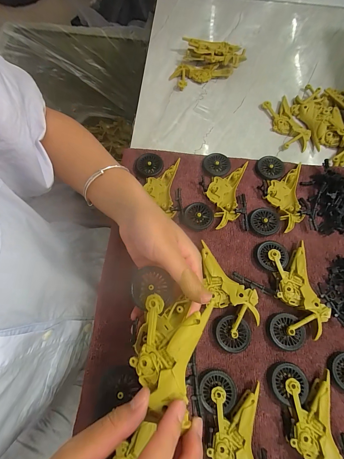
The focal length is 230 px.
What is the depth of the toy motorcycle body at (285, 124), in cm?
35.2
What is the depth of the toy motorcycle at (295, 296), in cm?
25.7
